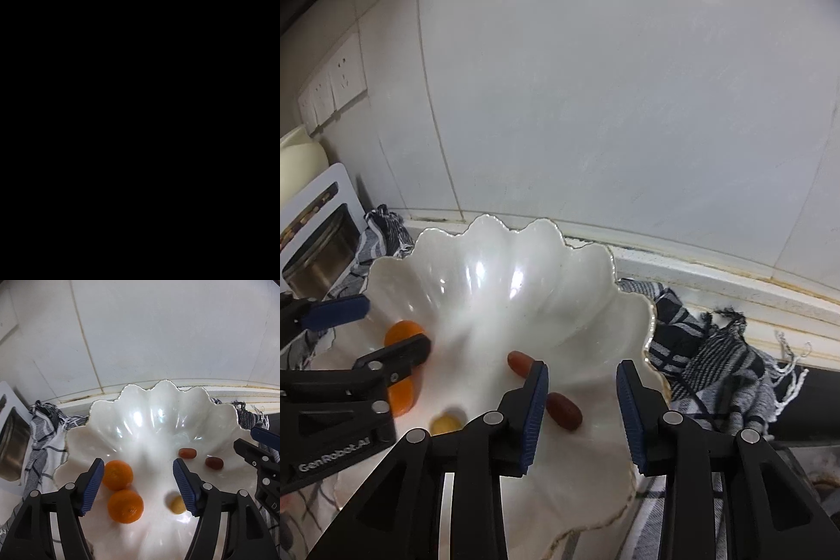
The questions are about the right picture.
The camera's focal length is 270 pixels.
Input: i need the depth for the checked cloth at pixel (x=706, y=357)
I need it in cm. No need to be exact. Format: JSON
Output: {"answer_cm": 17}
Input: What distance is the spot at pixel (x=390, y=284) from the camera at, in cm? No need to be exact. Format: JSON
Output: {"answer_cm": 23}
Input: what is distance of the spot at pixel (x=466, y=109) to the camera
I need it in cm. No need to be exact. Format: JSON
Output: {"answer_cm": 19}
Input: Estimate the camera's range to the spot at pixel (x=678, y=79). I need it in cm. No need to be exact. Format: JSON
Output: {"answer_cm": 12}
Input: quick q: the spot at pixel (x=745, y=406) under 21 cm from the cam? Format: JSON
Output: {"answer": true}
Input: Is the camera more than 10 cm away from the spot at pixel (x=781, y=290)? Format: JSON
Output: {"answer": true}
